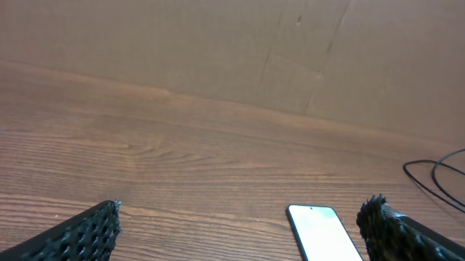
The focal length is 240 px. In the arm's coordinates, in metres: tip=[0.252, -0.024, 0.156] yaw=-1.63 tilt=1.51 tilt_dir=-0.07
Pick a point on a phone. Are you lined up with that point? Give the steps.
Phone: pixel (325, 243)
Where the gripper would land, going straight down: below the image
Offset right in the image: about 0.159 m
Offset up in the image: about 0.121 m
Image right, in the arm's axes = (cos(yaw), sin(yaw)) = (cos(-1.63), sin(-1.63)) = (-0.059, -0.998)
Image up, in the arm's axes = (-sin(yaw), cos(yaw)) = (0.998, -0.059)
Move = offset right * image right + offset up * image up = 0.159 * (-0.059, -0.998) + 0.121 * (0.998, -0.059) = (0.111, -0.166) m
New position = tip + move = (0.252, -0.024) + (0.111, -0.166) = (0.363, -0.190) m
Length of the move = sqrt(0.111^2 + (-0.166)^2) = 0.200 m
Lined up (within 0.02 m)? 0.200 >= 0.02, so no
